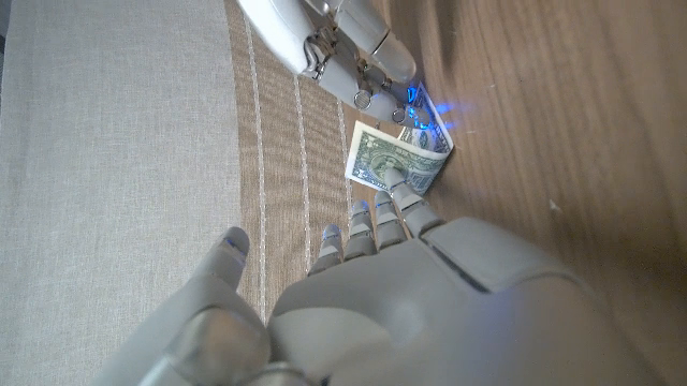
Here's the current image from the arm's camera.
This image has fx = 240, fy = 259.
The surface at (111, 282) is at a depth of 53.7 cm.
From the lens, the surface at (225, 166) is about 59.4 cm away.
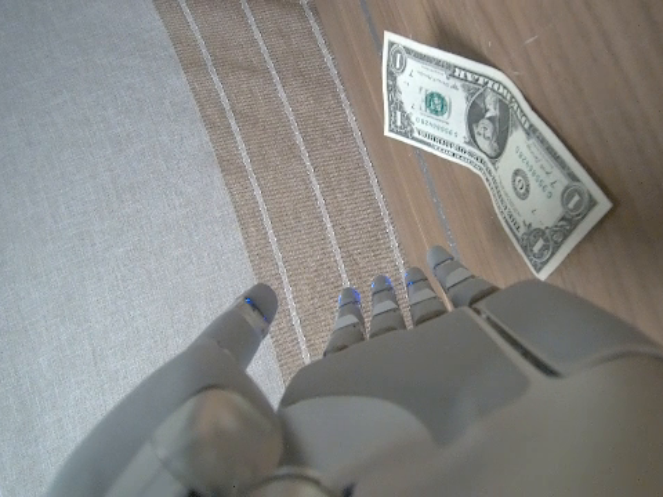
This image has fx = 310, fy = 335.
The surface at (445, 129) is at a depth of 19.5 cm.
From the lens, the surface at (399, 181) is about 41.8 cm away.
